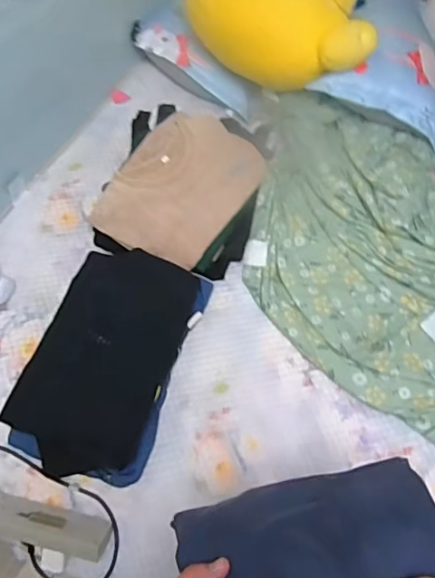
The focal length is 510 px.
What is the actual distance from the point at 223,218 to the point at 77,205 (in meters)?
0.37

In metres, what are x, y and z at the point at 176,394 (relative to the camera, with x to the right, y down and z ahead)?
(-0.083, 0.212, 1.057)

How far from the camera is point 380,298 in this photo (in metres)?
1.13

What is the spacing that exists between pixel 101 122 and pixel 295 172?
54.4 centimetres

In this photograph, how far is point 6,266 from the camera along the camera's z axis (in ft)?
3.86

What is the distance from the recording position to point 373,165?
1.23m

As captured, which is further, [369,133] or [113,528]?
[369,133]

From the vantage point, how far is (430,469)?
0.98 m

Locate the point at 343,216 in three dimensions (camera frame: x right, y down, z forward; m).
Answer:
(0.295, -0.172, 1.183)

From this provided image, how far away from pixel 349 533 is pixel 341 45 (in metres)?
1.04

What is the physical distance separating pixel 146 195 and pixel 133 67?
1.859ft

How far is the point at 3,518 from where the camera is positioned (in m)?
0.95

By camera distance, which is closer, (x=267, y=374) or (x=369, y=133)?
(x=267, y=374)

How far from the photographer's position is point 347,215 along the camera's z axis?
117.9 cm

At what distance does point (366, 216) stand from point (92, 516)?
0.84m

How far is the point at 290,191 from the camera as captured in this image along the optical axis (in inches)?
49.46

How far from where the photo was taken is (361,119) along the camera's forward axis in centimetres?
127.9

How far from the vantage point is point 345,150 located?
49.12 inches

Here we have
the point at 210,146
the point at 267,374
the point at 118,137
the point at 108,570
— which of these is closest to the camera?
the point at 108,570

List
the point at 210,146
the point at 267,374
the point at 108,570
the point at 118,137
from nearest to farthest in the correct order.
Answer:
the point at 108,570 → the point at 267,374 → the point at 210,146 → the point at 118,137

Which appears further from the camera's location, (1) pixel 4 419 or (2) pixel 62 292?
(2) pixel 62 292

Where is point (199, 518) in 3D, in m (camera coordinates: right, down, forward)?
(-0.018, 0.240, 0.560)

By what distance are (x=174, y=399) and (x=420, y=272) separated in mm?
602
